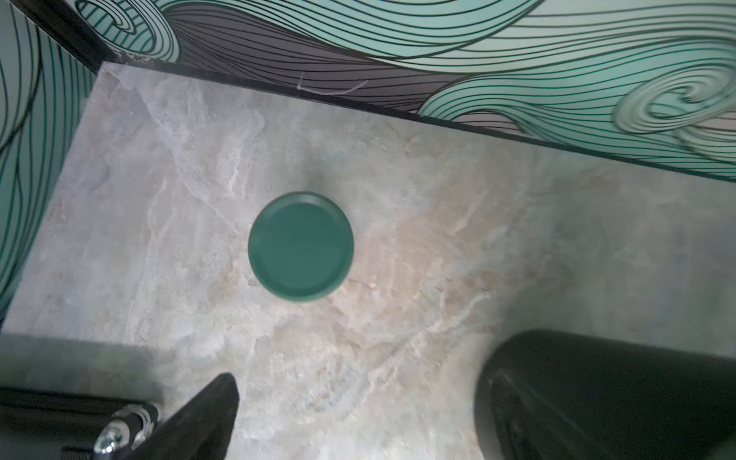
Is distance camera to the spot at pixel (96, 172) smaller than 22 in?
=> Yes.
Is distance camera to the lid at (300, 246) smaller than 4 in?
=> No.
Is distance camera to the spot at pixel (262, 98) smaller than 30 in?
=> Yes.
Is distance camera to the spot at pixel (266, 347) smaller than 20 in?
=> Yes.
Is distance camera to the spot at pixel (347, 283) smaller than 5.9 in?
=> No.
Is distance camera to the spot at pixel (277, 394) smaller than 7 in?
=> No.
